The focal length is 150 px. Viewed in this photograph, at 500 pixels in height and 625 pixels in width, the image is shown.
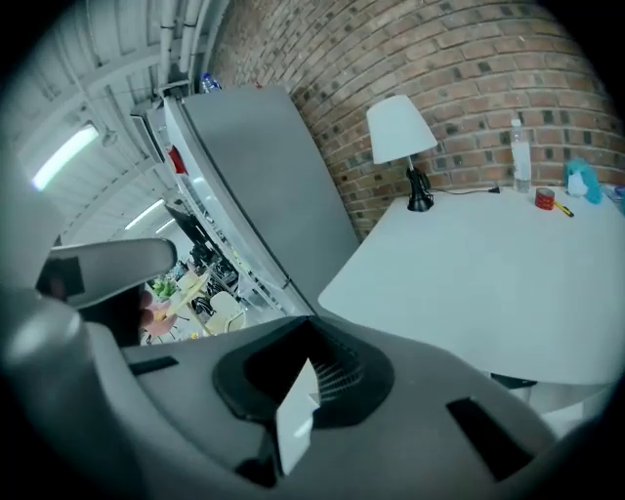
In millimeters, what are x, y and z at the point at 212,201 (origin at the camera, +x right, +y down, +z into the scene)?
(-374, -162, 486)

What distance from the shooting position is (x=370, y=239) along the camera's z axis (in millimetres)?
455

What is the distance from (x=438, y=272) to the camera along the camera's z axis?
239mm

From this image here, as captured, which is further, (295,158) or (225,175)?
(295,158)

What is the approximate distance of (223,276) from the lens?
9.329ft

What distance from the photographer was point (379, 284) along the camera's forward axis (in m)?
0.30

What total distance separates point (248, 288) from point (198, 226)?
1.72m

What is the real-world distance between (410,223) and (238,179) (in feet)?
1.92

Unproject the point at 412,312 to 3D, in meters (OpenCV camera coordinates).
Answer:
(0.174, 0.118, 0.212)

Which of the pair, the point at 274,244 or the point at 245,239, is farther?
the point at 274,244

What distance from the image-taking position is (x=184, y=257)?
3.75 m

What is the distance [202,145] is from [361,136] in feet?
2.05

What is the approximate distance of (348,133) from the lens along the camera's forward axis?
574 mm

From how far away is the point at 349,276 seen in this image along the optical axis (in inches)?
14.46

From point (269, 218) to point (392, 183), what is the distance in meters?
0.56

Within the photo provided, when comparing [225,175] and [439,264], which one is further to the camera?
[225,175]

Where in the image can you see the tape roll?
(544, 199)

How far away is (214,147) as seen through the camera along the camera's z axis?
389mm

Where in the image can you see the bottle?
(520, 154)
